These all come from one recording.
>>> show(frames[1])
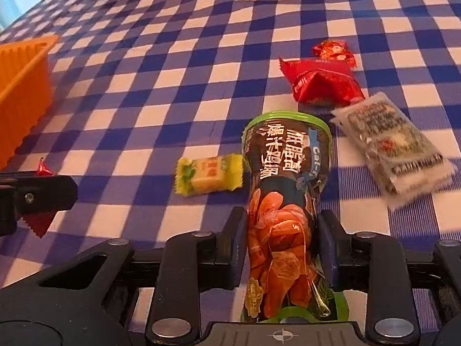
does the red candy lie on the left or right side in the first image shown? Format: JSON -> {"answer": "right"}
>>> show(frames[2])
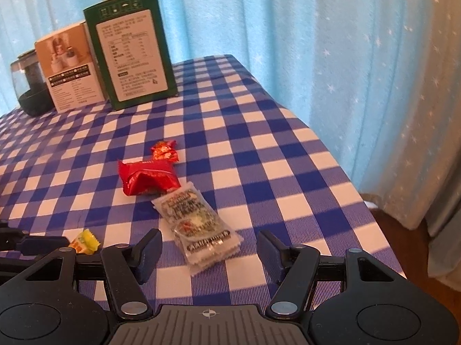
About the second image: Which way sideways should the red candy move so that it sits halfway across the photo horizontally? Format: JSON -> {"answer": "right"}
